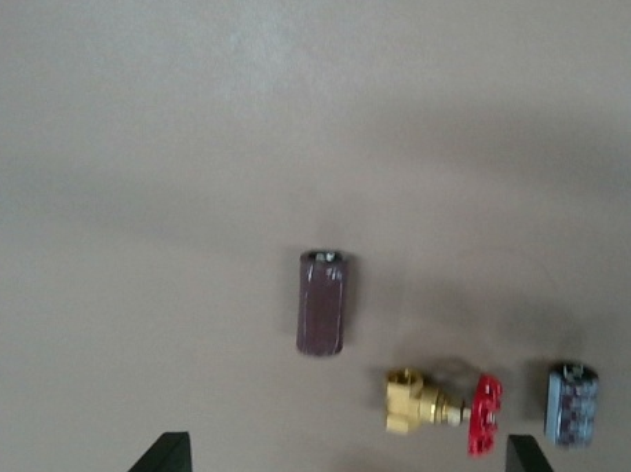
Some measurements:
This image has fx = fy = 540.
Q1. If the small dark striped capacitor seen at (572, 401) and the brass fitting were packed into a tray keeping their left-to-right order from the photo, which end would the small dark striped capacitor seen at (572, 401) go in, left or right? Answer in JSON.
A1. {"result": "right"}

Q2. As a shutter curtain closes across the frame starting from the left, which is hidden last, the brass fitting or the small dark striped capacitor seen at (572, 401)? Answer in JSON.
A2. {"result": "the small dark striped capacitor"}

